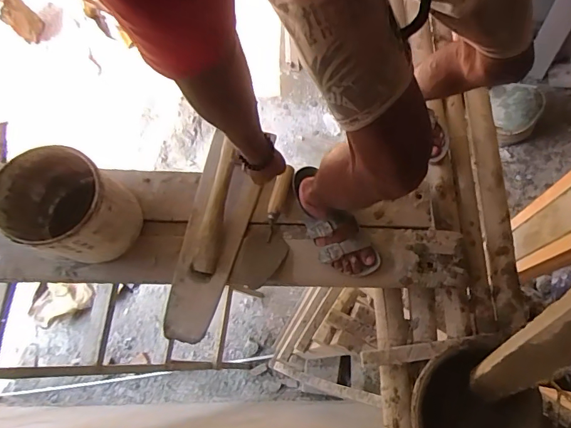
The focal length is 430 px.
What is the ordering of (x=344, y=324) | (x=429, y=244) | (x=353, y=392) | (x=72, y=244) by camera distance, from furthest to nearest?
(x=353, y=392)
(x=344, y=324)
(x=429, y=244)
(x=72, y=244)

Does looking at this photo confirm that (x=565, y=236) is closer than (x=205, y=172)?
No

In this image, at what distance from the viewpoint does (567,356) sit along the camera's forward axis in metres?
0.398

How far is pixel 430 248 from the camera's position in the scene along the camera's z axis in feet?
3.049

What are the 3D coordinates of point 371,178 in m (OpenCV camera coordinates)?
(0.110, -0.044, 0.530)

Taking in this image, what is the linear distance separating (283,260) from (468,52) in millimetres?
540

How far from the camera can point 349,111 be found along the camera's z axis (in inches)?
19.44

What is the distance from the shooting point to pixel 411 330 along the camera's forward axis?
3.118 ft

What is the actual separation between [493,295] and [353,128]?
682mm

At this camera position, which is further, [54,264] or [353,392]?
[353,392]

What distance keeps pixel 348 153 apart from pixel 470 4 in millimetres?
265

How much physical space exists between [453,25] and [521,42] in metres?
0.106

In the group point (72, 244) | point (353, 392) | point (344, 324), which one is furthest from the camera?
point (353, 392)

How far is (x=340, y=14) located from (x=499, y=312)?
0.792 metres

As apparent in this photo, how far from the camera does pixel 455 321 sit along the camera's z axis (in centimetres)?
93.0

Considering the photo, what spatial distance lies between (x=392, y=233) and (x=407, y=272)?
0.094 metres

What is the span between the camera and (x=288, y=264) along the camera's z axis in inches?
37.03

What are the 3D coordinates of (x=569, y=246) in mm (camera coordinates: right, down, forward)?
(783, 90, 1071)

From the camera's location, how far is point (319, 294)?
5.950 feet

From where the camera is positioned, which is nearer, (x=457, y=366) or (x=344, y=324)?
(x=457, y=366)

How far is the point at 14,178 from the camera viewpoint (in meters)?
0.886

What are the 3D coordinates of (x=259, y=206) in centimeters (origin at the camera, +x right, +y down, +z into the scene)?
(-4.8, -1.5, 99.6)

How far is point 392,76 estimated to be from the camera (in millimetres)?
475
